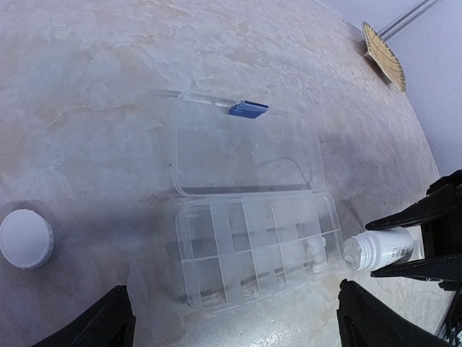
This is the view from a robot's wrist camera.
If image x increased to the left instead, would the x of the white cap @ (26,234) minus the x of the bottle @ (369,251) be positive or negative? -> positive
With the origin at the bottle @ (369,251) and x increasing to the right in the image, is the white cap @ (26,234)'s x coordinate positive or negative? -> negative
Suppose a depth sensor's output is colored so far things are bright and near things are dark. Which of the white cap @ (26,234) or the bottle @ (369,251) shows up darker? -> the white cap
Flicking between left and right images of a stereo camera here, which would appear to jump more: the white cap @ (26,234) or the bottle @ (369,251)? -> the white cap
